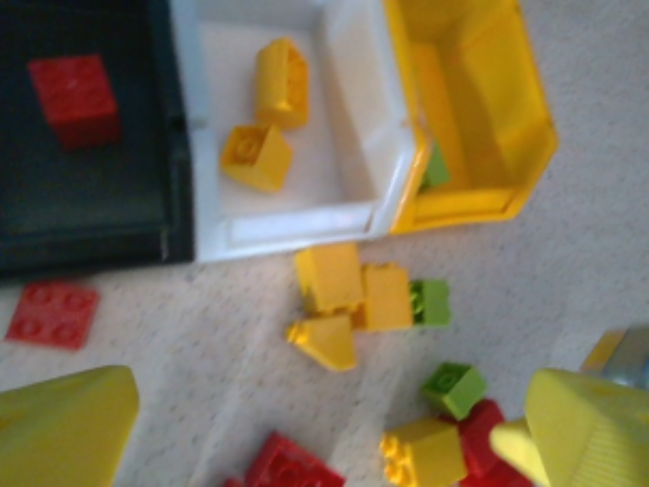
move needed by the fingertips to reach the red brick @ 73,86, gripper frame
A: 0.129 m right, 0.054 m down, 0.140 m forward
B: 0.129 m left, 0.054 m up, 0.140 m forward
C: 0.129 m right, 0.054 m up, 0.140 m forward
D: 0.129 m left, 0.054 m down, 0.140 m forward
B
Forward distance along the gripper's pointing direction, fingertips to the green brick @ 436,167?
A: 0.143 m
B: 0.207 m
B
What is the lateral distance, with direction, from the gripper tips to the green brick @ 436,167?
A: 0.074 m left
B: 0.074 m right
B
